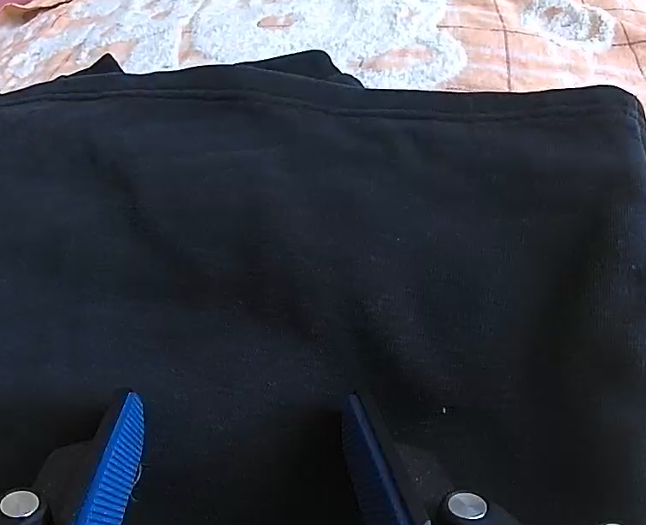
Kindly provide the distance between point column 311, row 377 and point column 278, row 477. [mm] Approx. 26mm
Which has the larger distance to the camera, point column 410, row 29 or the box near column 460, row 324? No box visible
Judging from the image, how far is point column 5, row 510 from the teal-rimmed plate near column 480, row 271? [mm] No teal-rimmed plate in this image
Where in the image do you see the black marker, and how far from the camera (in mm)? Can't see any black marker
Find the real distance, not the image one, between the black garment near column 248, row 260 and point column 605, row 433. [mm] Approx. 104mm
